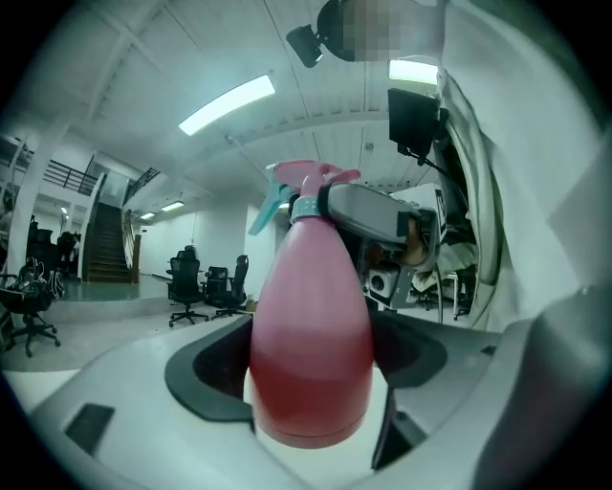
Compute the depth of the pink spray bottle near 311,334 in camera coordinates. 7.5 centimeters
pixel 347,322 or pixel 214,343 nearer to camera pixel 214,343
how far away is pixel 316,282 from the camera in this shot 8.5 centimeters
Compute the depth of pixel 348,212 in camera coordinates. 8.2 centimeters
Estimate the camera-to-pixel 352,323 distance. 8.0 centimeters
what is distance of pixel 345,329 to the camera 7.7 centimeters
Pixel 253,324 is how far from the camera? 9.0 centimeters
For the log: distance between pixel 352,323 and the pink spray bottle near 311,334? 2.6 centimeters
